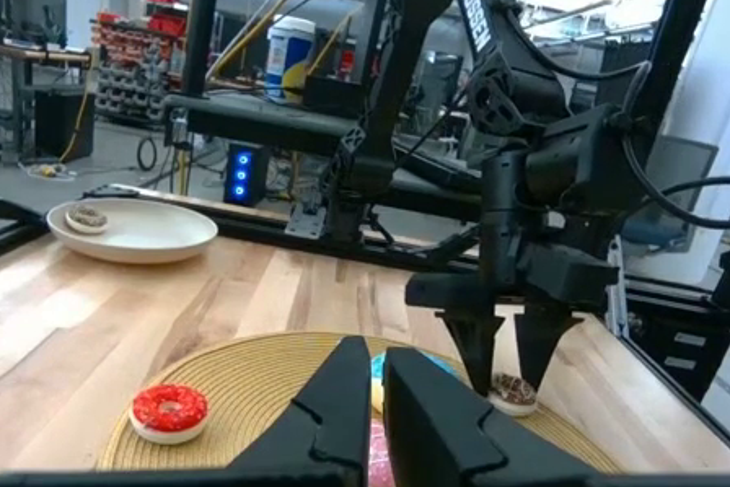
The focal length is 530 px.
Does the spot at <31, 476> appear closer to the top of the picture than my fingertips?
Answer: no
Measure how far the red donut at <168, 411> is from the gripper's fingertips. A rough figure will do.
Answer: approximately 26cm
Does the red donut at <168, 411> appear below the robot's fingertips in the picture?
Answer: yes
